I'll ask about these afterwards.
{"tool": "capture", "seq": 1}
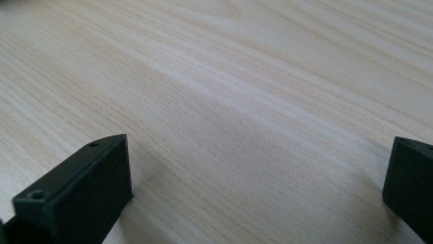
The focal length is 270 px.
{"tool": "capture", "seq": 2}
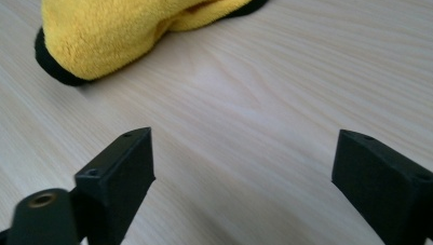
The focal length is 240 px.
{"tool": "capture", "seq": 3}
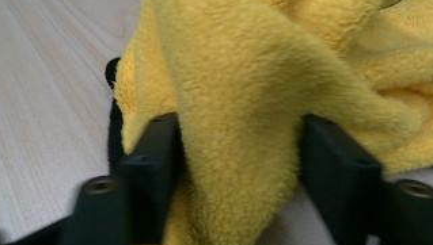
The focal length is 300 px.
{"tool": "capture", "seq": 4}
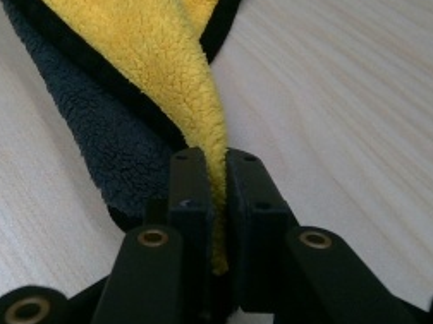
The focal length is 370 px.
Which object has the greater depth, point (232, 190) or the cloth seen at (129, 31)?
cloth seen at (129, 31)
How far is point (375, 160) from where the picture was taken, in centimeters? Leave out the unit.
14.5
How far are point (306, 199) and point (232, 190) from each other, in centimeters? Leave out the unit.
5.4
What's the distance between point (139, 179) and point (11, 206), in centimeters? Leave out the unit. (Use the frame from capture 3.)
10.1
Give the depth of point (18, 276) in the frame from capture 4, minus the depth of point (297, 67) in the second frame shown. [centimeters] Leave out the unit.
-6.5
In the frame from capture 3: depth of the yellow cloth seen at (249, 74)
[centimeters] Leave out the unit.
8.1
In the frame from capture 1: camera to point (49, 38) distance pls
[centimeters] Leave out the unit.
13.6
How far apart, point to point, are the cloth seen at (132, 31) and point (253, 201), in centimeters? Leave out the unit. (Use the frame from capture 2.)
13.3
